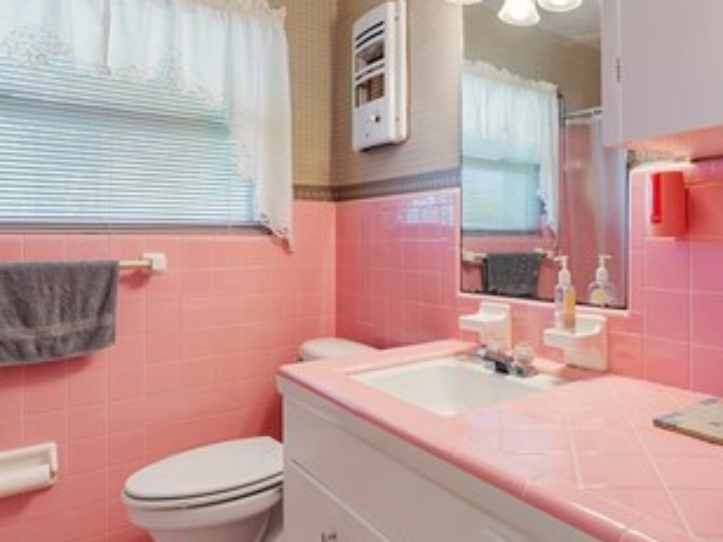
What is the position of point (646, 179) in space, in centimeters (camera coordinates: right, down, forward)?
(64, -20, 110)

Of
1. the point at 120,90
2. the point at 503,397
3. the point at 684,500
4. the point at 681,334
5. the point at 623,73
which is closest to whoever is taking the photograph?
the point at 684,500

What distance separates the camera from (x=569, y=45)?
1275 millimetres

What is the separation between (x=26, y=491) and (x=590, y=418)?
1.81 m

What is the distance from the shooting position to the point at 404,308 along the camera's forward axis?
200 cm

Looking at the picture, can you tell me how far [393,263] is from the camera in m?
2.06

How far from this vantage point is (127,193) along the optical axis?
2.13 m

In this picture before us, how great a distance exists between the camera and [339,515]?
119cm

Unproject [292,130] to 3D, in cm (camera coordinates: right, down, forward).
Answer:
(-24, -58, 234)

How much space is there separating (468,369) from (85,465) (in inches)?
53.7

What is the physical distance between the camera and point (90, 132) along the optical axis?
6.80 feet

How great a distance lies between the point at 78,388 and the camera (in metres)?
2.08

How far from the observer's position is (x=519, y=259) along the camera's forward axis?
150 cm

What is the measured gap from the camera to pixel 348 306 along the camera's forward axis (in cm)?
236

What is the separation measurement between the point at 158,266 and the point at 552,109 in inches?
57.1

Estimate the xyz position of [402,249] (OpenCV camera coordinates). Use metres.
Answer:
(0.18, -0.08, 2.01)

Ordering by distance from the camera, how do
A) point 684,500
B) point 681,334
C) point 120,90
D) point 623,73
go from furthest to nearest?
point 120,90 > point 681,334 > point 623,73 > point 684,500

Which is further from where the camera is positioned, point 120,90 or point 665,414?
point 120,90

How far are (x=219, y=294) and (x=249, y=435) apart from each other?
0.56 meters

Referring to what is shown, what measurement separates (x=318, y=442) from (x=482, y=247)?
73 centimetres

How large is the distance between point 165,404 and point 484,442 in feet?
5.23

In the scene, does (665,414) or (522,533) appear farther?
(665,414)
